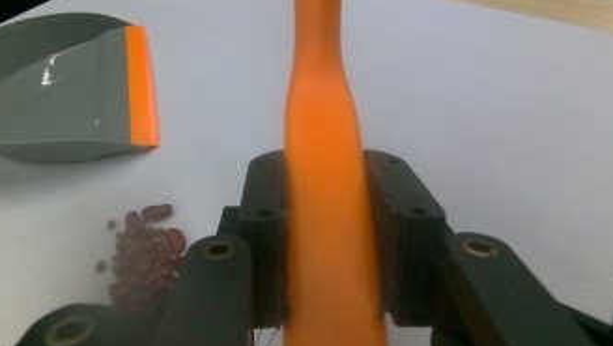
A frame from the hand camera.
depth of point 563,36
Use inches. No need to be exact.
around 11 inches

Do you think point 574,113 or point 576,36 is closer to the camera?
point 574,113

How far away from the viewer does point 111,275 sit (inches)? No need to be exact.
around 8 inches

Find the depth of point 277,129. Use inches. No need to be exact.
around 10 inches

Where along the depth axis is point 212,15, counting from the camera (inches)? No need to be exact.
around 14 inches

Give me the range from the camera to point 249,45. Use inches. No need to be exact.
around 13 inches

What's the distance between point 574,113 and point 212,15 (inches)? No need to be exact.
around 12 inches

Any idea how far point 277,129 is from point 249,45 (inches)? No need to be exact.
around 4 inches

